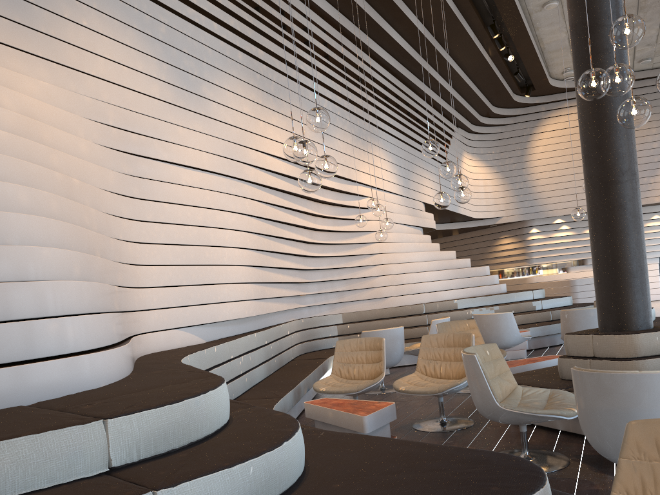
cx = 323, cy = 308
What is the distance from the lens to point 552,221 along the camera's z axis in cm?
1599

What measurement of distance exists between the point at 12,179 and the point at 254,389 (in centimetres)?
312

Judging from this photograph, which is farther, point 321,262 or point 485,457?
point 321,262

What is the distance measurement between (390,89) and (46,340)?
30.6 feet

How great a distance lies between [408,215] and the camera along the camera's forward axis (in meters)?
10.6

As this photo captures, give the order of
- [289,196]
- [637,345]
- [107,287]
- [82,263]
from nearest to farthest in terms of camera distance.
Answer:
[82,263], [107,287], [637,345], [289,196]

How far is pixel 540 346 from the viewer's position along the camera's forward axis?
9.07 metres

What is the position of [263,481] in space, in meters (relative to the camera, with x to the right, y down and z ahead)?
(-0.20, 0.56, 1.85)

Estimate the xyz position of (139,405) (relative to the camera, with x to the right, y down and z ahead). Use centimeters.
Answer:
(-64, 34, 198)

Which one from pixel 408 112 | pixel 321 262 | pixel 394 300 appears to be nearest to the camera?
pixel 321 262

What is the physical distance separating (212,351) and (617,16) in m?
3.99

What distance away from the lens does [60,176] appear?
352 centimetres

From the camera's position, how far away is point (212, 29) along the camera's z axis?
5675mm

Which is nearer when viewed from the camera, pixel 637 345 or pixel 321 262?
pixel 637 345

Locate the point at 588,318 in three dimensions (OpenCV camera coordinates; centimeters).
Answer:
(296, 11, 636)

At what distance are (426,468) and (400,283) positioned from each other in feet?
24.6

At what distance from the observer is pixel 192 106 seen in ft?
17.4

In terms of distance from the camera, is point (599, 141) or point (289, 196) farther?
point (289, 196)

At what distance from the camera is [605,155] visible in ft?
13.9

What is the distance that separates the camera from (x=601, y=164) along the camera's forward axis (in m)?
4.25

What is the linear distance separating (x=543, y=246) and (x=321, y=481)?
15911 mm

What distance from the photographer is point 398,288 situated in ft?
30.9

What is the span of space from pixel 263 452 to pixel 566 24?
12568 mm
